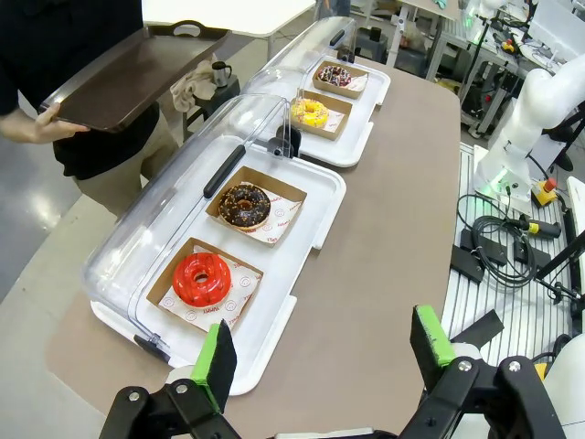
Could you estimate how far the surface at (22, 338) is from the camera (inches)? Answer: It's 46.3 in away.
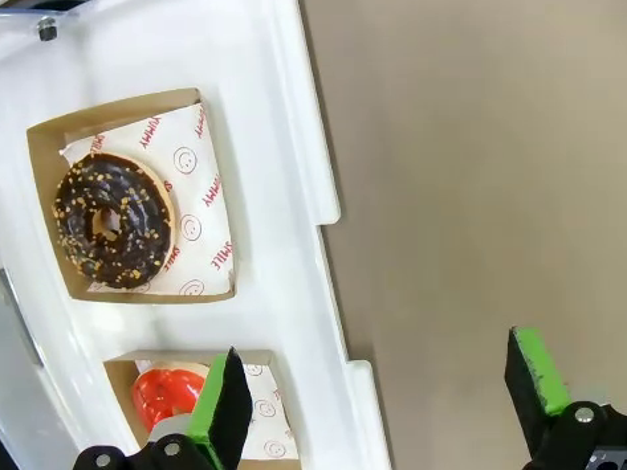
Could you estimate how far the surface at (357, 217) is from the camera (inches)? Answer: It's 11.9 in away.
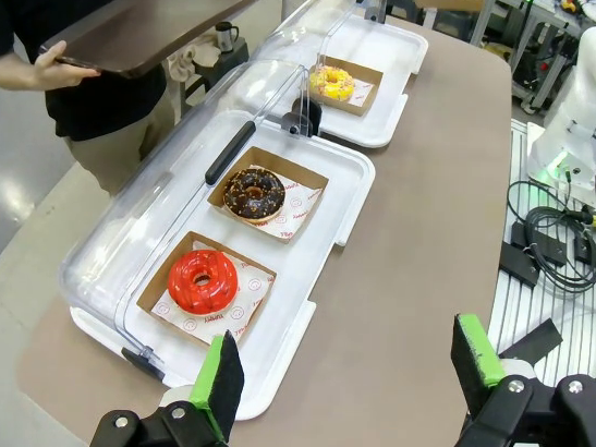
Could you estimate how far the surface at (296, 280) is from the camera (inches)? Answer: It's 21.1 in away.
